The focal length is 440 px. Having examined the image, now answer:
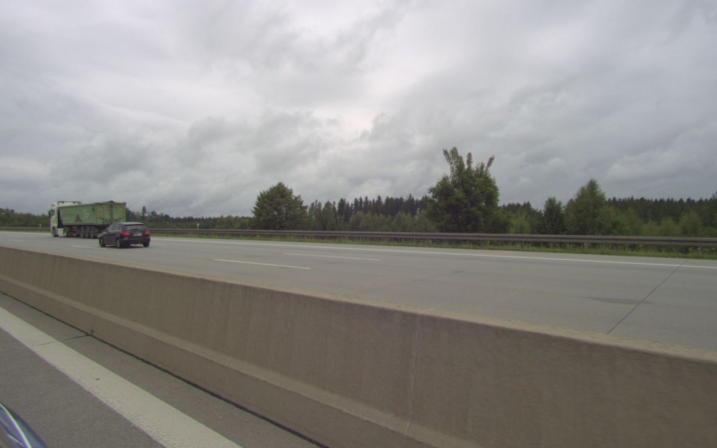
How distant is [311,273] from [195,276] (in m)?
3.49

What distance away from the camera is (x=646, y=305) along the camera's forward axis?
311 inches

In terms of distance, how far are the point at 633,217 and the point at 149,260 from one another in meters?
55.3

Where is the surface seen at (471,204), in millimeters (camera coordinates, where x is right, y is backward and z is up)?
(7241, -27766, 1223)

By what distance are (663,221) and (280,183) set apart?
57299 mm

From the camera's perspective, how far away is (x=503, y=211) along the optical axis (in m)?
29.0

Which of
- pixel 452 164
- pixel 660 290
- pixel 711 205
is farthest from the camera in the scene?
pixel 711 205

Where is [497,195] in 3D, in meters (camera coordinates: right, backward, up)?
(8.80, -27.49, 1.74)

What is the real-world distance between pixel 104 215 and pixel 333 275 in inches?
1345

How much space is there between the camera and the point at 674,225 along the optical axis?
6338 cm

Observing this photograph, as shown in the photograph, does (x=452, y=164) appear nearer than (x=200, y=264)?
No

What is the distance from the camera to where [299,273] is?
1339cm

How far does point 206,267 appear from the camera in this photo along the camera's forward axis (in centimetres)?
1568

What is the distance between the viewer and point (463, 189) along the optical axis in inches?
1115

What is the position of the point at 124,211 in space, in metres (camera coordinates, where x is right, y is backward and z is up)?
(-21.48, -40.27, 1.17)

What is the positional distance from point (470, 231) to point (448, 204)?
83.6 inches

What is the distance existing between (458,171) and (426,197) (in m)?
2.66

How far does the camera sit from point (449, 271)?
43.6 ft

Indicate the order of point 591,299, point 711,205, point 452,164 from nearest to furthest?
point 591,299, point 452,164, point 711,205

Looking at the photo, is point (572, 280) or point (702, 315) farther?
point (572, 280)

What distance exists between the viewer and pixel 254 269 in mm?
15000

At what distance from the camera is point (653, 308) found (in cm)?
761

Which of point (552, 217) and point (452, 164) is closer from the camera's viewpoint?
point (452, 164)
